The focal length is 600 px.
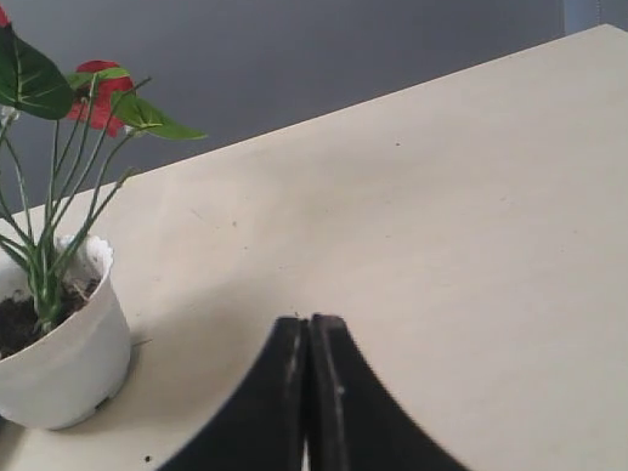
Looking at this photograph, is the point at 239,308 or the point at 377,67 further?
the point at 377,67

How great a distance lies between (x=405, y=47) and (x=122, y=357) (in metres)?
0.700

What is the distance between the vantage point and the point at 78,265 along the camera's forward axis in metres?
0.418

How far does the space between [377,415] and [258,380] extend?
0.063 ft

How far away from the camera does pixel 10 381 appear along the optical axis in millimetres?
338

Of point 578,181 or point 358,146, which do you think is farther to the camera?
point 358,146

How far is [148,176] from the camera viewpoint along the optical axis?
671 millimetres

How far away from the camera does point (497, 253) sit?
40.8 centimetres

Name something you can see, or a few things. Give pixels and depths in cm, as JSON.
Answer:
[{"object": "pot", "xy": [55, 359], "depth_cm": 34.5}]

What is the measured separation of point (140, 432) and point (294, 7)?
690mm

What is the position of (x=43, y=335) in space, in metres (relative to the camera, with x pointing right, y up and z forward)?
(-0.173, -0.064, 0.391)

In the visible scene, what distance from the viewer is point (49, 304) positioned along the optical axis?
0.398 meters

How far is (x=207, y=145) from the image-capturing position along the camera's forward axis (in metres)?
1.004

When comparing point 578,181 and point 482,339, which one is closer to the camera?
point 482,339

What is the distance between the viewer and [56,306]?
0.398 metres

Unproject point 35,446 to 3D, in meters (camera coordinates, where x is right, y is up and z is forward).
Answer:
(-0.174, -0.131, 0.387)

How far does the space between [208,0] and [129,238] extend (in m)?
0.458

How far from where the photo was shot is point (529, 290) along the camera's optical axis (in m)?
0.373
